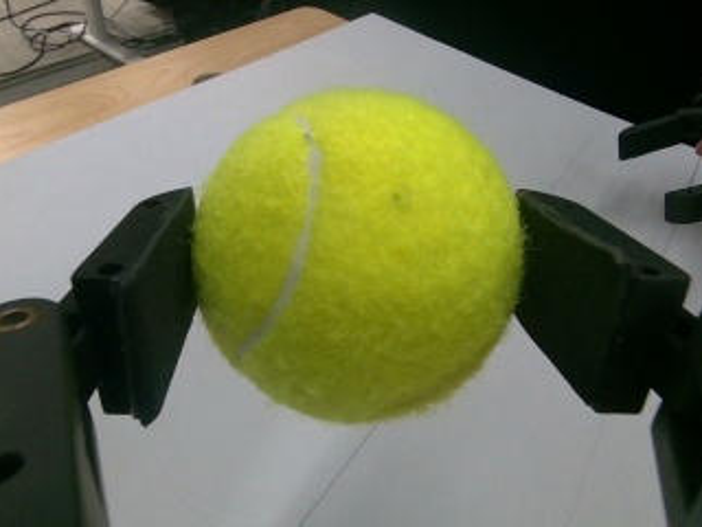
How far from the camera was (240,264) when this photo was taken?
0.070 meters

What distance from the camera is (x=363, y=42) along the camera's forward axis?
0.540 metres

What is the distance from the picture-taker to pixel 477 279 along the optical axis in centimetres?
7.0

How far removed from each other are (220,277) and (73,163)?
31.2 centimetres

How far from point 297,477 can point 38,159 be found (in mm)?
280

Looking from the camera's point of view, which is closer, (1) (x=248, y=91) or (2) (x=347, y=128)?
(2) (x=347, y=128)

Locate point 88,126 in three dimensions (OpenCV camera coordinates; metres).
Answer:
(-0.222, -0.116, 0.388)

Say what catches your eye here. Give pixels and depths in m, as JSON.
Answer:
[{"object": "yellow tennis ball", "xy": [356, 253], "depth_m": 0.064}]

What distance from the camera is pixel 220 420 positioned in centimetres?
21.8

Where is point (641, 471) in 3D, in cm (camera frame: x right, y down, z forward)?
(14.3, 10.3, 24.3)

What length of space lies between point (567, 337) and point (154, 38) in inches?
86.98

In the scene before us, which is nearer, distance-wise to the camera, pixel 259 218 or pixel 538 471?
pixel 259 218

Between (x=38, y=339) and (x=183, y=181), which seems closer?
(x=38, y=339)

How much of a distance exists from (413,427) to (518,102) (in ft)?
1.289

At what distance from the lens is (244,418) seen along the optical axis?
221 mm

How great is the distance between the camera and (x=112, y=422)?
0.679ft

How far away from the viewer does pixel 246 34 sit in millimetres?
559

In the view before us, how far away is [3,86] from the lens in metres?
1.538
